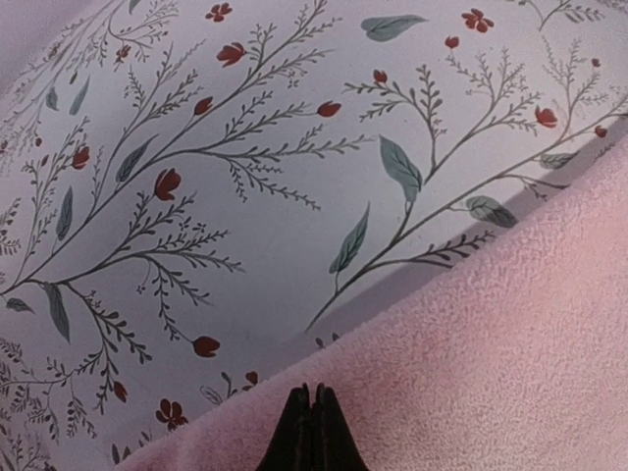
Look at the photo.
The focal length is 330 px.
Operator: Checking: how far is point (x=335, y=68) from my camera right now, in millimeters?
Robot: 139 mm.
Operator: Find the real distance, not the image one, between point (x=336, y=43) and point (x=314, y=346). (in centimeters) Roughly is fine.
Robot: 13 cm.
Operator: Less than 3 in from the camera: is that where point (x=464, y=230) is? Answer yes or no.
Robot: No.
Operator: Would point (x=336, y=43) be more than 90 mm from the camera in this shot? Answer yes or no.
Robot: Yes.
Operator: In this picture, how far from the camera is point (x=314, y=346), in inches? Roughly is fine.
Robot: 5 in.
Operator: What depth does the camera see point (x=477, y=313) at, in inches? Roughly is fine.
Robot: 4 in.
